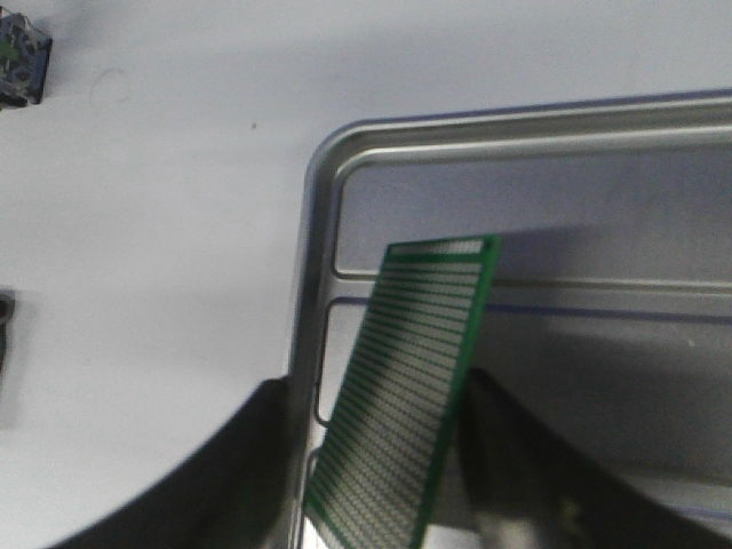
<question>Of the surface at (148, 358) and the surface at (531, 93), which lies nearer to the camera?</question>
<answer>surface at (531, 93)</answer>
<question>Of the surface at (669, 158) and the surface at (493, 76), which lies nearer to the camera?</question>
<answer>surface at (669, 158)</answer>
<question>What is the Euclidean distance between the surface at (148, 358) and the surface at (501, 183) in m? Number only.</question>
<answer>0.135</answer>
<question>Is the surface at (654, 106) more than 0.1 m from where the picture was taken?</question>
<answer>yes</answer>
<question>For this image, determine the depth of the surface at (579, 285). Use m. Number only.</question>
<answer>0.151</answer>
